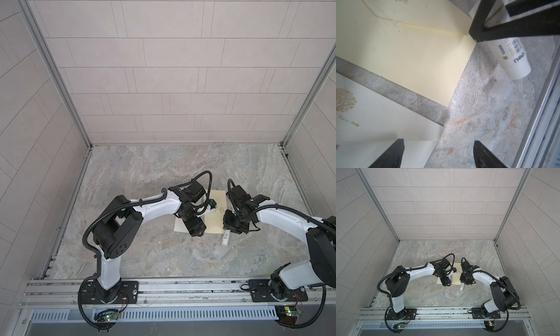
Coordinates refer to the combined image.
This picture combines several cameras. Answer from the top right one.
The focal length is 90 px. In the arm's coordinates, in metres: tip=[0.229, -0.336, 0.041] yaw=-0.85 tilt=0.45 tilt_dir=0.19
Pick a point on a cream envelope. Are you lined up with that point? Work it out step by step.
Cream envelope: pixel (411, 58)
Going straight down, the gripper lands at: (432, 126)
Offset right in the picture ≈ -0.025 m
Offset up in the picture ≈ 0.083 m
Picture right, in the arm's axes = (cos(yaw), sin(yaw)) = (cos(-0.85), sin(-0.85)) = (0.660, -0.751)
Picture up, in the arm's axes = (-sin(yaw), cos(yaw)) = (0.751, 0.660)
Move = offset right × picture right + offset up × picture up = -0.025 × (0.660, -0.751) + 0.083 × (0.751, 0.660) = (0.046, 0.074) m
Target = tip + move = (0.229, -0.336) + (0.046, 0.074) = (0.275, -0.262) m
Distance to move = √(0.046² + 0.074²) = 0.087 m
Lined up (within 0.02 m)? 0.087 ≥ 0.02, so no
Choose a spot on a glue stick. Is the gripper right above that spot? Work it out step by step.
Glue stick: pixel (513, 58)
Going straight down, the gripper lands at: (432, 126)
Offset right in the picture ≈ 0.081 m
Offset up in the picture ≈ 0.080 m
Picture right, in the arm's axes = (cos(yaw), sin(yaw)) = (cos(-0.85), sin(-0.85)) = (0.660, -0.751)
Picture up, in the arm's axes = (-sin(yaw), cos(yaw)) = (0.751, 0.660)
Move = offset right × picture right + offset up × picture up = 0.081 × (0.660, -0.751) + 0.080 × (0.751, 0.660) = (0.114, -0.008) m
Target = tip + move = (0.229, -0.336) + (0.114, -0.008) = (0.343, -0.344) m
Distance to move = √(0.114² + (-0.008)²) = 0.114 m
Lined up (within 0.02 m)? 0.114 ≥ 0.02, so no
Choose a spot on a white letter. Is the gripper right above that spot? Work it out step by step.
White letter: pixel (352, 116)
Going straight down, the gripper lands at: (432, 126)
Offset right in the picture ≈ -0.089 m
Offset up in the picture ≈ 0.023 m
Picture right, in the arm's axes = (cos(yaw), sin(yaw)) = (cos(-0.85), sin(-0.85)) = (0.660, -0.751)
Picture up, in the arm's axes = (-sin(yaw), cos(yaw)) = (0.751, 0.660)
Move = offset right × picture right + offset up × picture up = -0.089 × (0.660, -0.751) + 0.023 × (0.751, 0.660) = (-0.041, 0.082) m
Target = tip + move = (0.229, -0.336) + (-0.041, 0.082) = (0.188, -0.254) m
Distance to move = √((-0.041)² + 0.082²) = 0.092 m
Lined up (within 0.02 m)? 0.092 ≥ 0.02, so no
